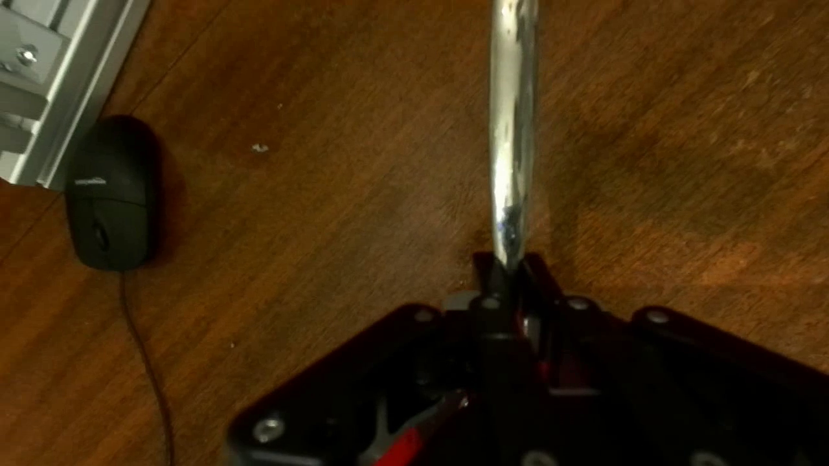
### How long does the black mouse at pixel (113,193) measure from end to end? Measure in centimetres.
10.4 cm.

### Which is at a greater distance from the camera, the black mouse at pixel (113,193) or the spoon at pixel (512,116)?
The black mouse.

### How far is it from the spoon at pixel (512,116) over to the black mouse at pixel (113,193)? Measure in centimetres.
27.8 cm.

